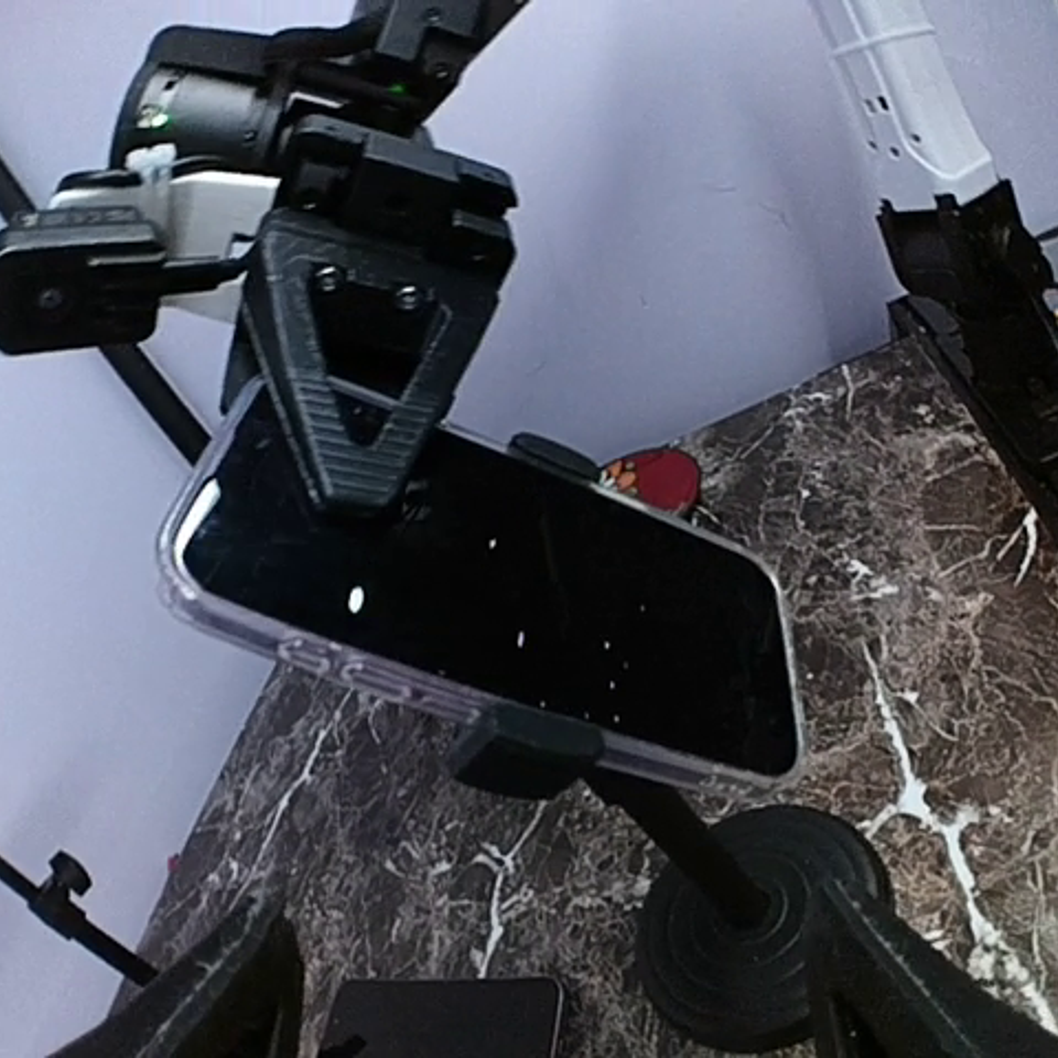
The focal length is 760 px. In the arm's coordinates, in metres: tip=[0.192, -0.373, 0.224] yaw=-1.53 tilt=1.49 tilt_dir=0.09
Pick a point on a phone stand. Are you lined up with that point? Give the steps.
Phone stand: at (724, 920)
Where the gripper would land if lowered straight down: below the image
Gap right in the image ≈ -0.035 m
Gap up in the image ≈ 0.110 m
Image right, in the arm's axes = (cos(yaw), sin(yaw)) = (cos(-1.53), sin(-1.53)) = (0.041, -0.999)
Image up, in the arm's axes = (-sin(yaw), cos(yaw)) = (0.999, 0.041)
Move = gap right · image right + gap up · image up = -0.035 · (0.041, -0.999) + 0.110 · (0.999, 0.041) = (0.108, 0.039) m
New position = tip + move = (0.192, -0.373) + (0.108, 0.039) = (0.300, -0.334) m
Distance to move = √(0.108² + 0.039²) = 0.115 m
Lined up (within 0.02 m)? 0.115 ≥ 0.02, so no
